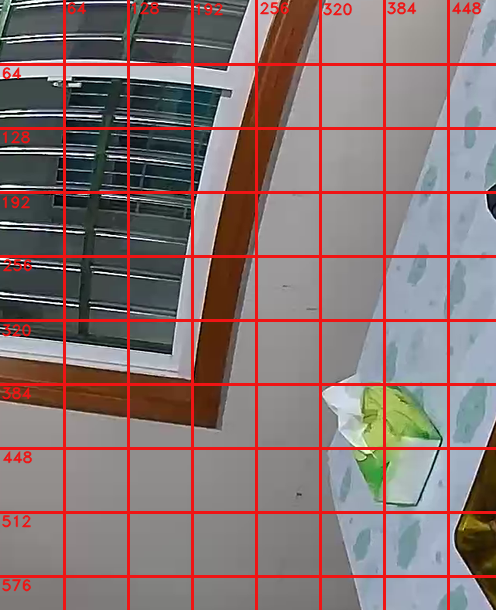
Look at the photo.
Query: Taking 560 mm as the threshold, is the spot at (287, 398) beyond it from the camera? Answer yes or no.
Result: yes
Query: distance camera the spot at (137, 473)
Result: 1165 mm
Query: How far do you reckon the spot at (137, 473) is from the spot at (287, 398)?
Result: 450 mm
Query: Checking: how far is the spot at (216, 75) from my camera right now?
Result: 922 mm
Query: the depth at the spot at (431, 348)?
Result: 534 mm
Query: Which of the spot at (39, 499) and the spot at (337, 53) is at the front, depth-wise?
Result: the spot at (337, 53)
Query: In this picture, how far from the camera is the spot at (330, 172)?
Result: 891 mm
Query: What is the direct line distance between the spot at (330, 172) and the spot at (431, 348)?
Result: 476 mm
